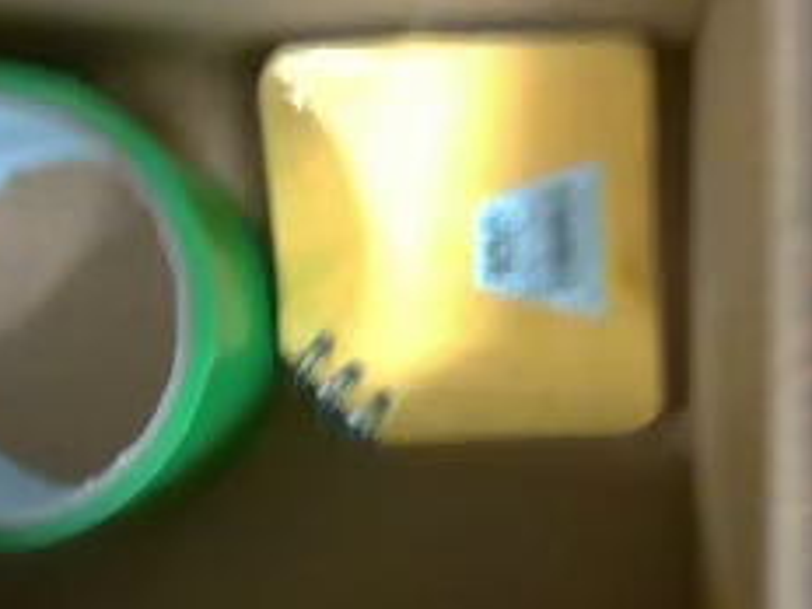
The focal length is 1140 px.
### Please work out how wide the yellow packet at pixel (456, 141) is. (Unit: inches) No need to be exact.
Somewhere near 3 inches.

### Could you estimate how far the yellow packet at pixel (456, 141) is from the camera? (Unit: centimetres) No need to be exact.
I'd estimate 23 centimetres.

